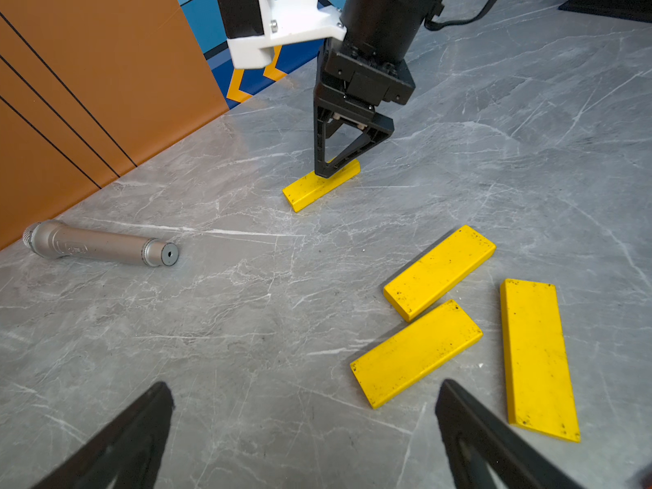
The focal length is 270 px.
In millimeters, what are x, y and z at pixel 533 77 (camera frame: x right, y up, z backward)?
(253, 192, -352)

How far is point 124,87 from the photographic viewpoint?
1.338 ft

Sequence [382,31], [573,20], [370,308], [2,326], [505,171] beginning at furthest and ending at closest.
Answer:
[573,20] → [2,326] → [505,171] → [370,308] → [382,31]

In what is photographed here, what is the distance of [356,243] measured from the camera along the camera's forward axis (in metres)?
0.274

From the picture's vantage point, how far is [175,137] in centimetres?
49.3

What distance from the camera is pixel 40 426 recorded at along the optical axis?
0.776ft

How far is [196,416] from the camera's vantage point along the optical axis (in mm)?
218

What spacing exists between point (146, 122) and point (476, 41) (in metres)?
0.544

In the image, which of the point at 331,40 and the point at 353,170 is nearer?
the point at 331,40

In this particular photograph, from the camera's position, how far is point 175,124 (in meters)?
0.480

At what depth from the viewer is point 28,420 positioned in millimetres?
242

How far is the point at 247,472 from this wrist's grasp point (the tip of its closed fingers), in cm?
14.8

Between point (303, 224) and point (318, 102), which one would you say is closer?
point (318, 102)

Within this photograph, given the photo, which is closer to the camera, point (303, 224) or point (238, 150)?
point (303, 224)

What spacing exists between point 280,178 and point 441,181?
0.618ft

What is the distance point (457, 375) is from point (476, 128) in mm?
256

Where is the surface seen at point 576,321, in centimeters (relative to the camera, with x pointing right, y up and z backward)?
(17.4, -5.0, -20.7)

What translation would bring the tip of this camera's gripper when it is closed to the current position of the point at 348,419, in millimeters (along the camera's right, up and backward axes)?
(22, -67, -103)

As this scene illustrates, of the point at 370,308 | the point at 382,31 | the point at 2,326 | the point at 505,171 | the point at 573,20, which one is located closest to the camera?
the point at 382,31

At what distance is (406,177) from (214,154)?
0.290 meters

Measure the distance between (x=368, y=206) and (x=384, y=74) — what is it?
128mm

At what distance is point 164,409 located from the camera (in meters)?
0.087

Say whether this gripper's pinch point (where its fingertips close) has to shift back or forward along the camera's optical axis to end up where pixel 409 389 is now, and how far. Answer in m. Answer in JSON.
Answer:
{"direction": "forward", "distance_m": 0.107}

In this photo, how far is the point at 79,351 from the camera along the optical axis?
0.272 meters

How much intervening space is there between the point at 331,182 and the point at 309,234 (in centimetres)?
6.4

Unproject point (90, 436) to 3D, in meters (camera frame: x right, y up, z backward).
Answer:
(-0.204, -0.155, -0.225)

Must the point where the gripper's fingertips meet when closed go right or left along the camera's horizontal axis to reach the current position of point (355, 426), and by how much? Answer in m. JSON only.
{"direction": "right", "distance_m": 0.027}
